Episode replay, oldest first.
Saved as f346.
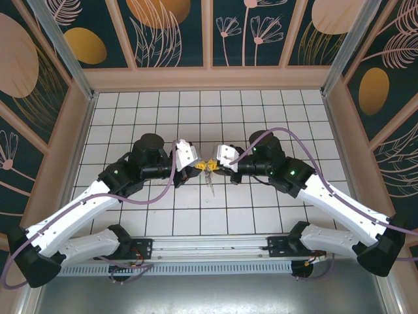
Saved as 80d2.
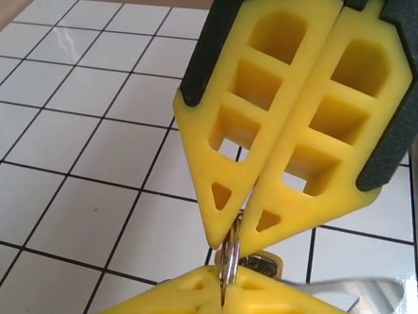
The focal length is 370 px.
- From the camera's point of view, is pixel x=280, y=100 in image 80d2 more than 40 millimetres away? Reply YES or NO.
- YES
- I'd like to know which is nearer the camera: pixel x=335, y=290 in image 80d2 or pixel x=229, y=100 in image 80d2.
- Pixel x=229, y=100 in image 80d2
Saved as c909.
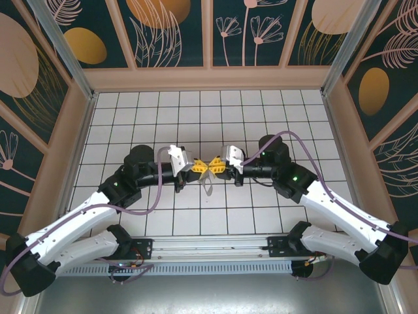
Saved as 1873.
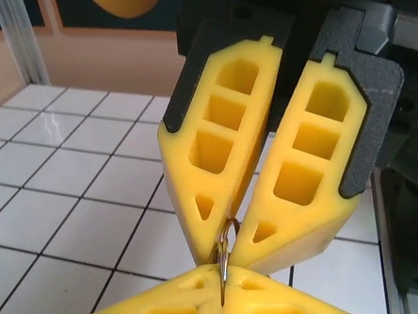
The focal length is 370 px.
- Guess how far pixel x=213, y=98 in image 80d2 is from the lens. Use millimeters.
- 85 millimetres
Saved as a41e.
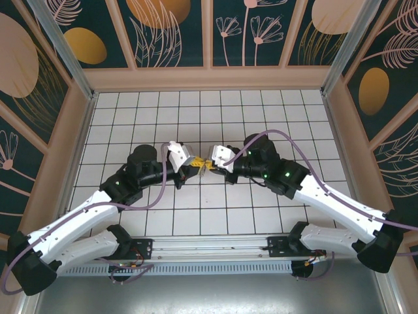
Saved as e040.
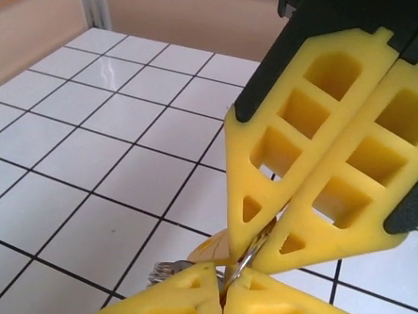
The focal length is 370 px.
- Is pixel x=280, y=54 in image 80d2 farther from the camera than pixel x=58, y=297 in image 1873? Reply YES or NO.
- NO
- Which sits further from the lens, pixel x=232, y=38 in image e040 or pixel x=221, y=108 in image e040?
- Pixel x=232, y=38 in image e040
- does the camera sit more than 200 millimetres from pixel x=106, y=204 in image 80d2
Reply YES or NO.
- YES
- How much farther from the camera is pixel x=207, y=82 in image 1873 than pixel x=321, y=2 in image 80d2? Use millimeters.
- 28 millimetres
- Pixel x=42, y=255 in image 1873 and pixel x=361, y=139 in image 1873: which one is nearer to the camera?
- Pixel x=361, y=139 in image 1873
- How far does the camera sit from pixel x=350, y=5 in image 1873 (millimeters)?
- 110 millimetres
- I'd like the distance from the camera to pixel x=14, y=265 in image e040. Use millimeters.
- 393 millimetres
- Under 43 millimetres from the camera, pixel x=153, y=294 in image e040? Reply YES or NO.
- NO
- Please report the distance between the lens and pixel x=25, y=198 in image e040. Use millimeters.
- 460 millimetres
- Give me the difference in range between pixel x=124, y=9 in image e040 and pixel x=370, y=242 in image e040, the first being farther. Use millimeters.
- 741 millimetres
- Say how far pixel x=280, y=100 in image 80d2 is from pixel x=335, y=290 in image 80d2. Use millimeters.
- 320 millimetres
